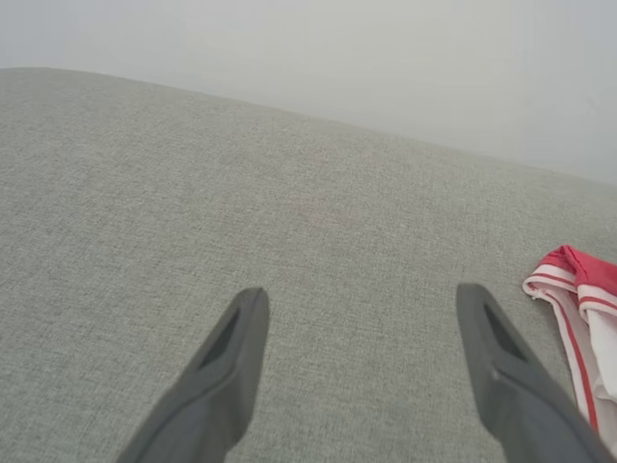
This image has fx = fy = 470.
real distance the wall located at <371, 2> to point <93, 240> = 17.0 inches
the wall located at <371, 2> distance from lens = 21.7 inches
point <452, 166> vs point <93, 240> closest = point <93, 240>
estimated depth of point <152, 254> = 10.7 inches
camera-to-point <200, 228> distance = 11.5 inches
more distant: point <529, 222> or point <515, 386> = point <529, 222>
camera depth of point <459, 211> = 12.8 inches
